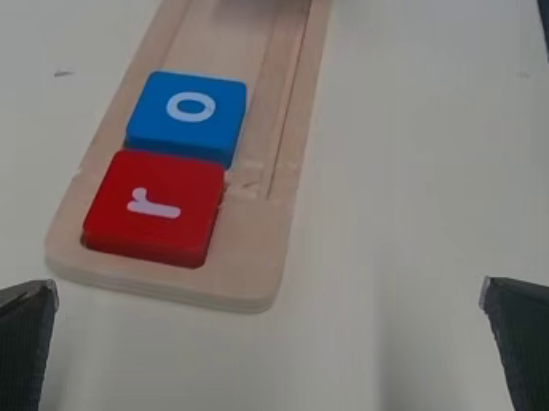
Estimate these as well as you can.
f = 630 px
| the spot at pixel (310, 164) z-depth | 7 inches |
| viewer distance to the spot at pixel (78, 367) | 5 inches |
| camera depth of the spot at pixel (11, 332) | 3 inches |
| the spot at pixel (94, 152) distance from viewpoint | 7 inches |
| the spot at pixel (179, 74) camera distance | 7 inches |
